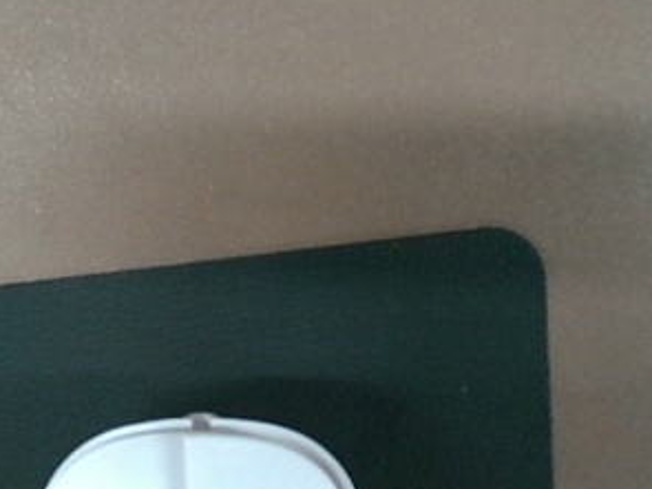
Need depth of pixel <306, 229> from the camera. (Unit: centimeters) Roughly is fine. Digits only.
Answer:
18
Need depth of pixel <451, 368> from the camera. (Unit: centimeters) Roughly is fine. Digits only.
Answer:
18
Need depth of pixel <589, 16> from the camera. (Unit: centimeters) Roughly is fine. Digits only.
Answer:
18
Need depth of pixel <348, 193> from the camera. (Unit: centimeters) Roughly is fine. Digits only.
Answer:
18
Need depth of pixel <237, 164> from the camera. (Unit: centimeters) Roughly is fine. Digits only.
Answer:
17
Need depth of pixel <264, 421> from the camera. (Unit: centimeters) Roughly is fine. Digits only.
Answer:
18
